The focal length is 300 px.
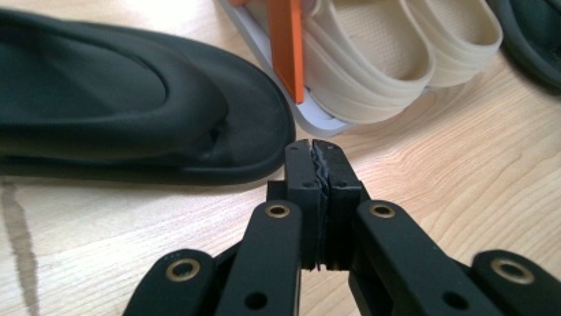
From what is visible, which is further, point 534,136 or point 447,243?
point 534,136

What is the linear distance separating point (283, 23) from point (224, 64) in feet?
0.168

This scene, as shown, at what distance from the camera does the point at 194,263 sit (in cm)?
6.0

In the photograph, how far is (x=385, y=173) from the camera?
0.239 metres

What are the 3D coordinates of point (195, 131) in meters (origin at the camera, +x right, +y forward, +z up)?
(-0.047, 0.164, 0.015)

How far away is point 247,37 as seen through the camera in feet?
0.838

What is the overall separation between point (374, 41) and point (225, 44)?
0.407ft

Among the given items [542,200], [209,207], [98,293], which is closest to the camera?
[98,293]

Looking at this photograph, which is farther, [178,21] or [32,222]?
[178,21]

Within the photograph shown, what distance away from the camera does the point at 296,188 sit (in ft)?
0.261

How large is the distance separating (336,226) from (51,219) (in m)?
0.166

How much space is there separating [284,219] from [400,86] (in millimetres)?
164

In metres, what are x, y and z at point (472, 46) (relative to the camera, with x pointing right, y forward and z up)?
(0.154, 0.235, 0.089)

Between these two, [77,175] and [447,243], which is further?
[447,243]

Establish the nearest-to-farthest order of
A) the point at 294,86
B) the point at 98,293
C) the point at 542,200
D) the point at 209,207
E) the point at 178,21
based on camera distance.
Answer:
1. the point at 98,293
2. the point at 209,207
3. the point at 294,86
4. the point at 178,21
5. the point at 542,200

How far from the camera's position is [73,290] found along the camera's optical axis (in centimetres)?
15.3

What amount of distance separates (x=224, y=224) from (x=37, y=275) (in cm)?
10.0

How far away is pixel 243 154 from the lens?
0.639 ft

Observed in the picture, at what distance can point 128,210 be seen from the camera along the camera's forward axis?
17.7 centimetres

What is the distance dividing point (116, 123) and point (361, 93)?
15.2 cm

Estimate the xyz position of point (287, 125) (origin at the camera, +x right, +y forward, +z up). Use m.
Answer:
(0.005, 0.214, 0.023)

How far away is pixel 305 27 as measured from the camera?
214 millimetres

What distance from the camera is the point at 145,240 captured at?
0.172 m
